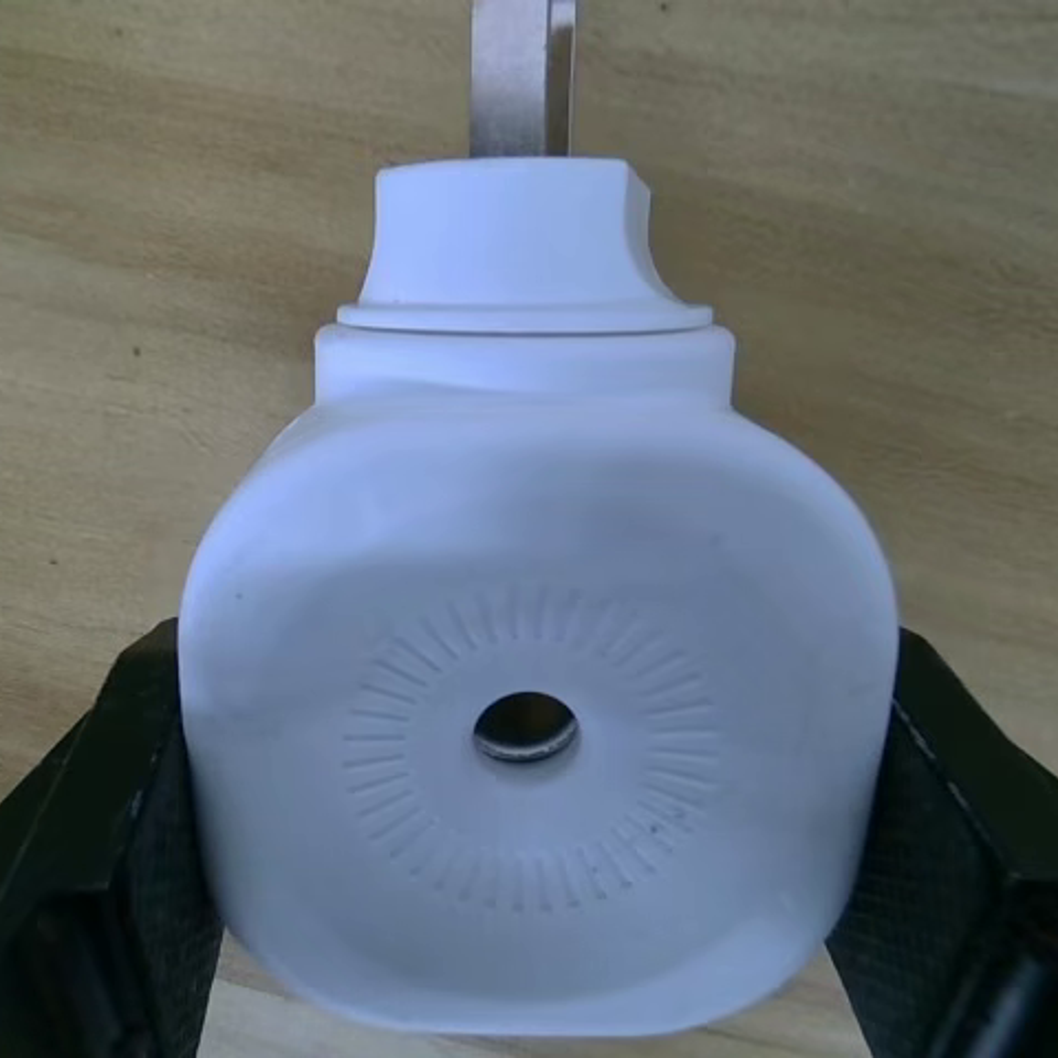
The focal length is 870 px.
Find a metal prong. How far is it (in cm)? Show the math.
Pixel: (525, 38)
Edge pixels: (472, 78), (571, 78)
Span in the image = 571 − 472 = 99 px
Real span ≈ 1.0 cm
Depth = focal length × real span ÷ span in the image = 870 × 1.0 ÷ 99 = 8.8 cm
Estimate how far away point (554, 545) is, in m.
0.066
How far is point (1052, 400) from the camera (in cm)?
9.8
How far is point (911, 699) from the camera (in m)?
0.073
